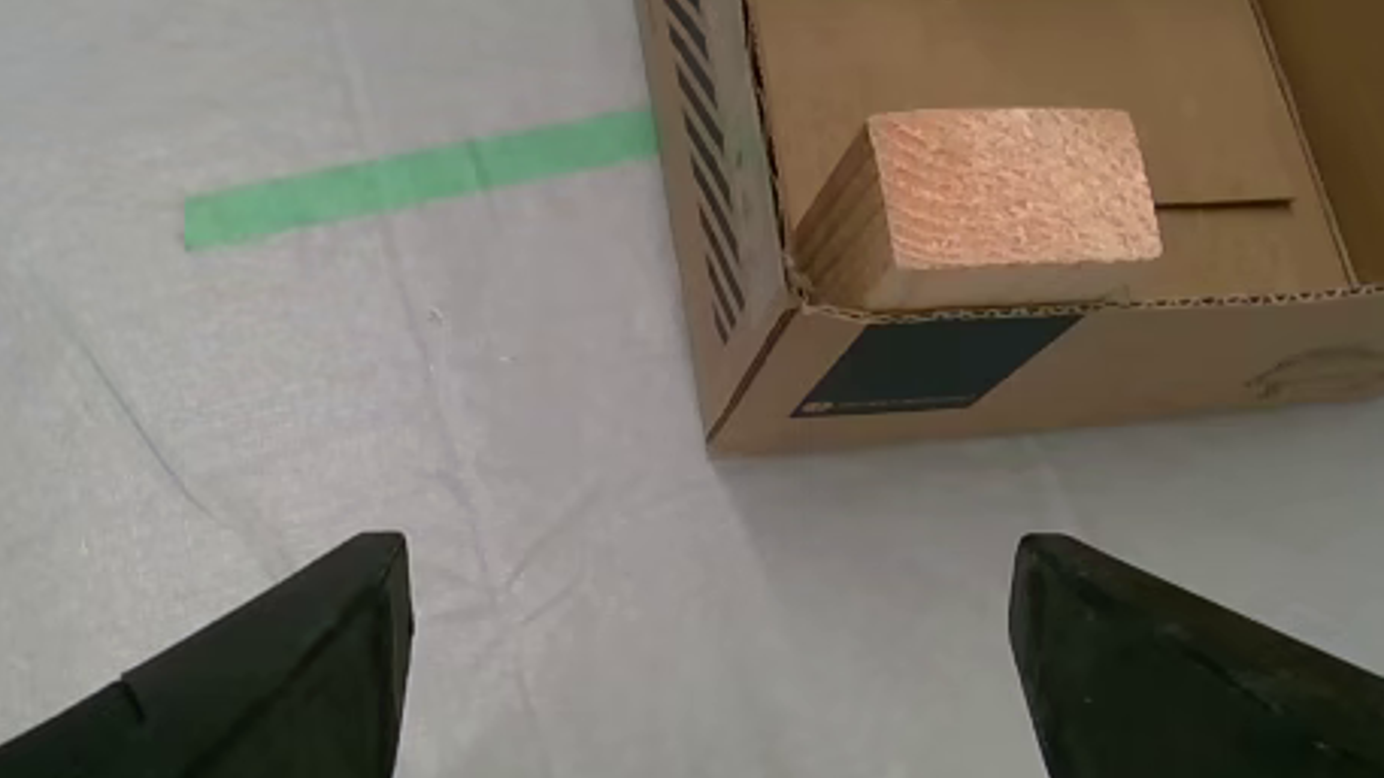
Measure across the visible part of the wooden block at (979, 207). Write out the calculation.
Real span ≈ 4.0 cm
Edge pixels: (979, 110), (979, 304)
Span in the image = 304 − 110 = 194 px
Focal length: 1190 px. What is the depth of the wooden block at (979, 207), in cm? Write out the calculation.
Distance = focal length × real span ÷ span in the image = 1190 × 4.0 ÷ 194 = 24.5 cm
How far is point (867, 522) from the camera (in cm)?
30.6
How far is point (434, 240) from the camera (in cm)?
32.0
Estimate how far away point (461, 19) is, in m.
0.34
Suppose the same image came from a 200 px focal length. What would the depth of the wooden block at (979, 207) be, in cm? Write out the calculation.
Distance = focal length × real span ÷ span in the image = 200 × 4.0 ÷ 194 = 4.1 cm
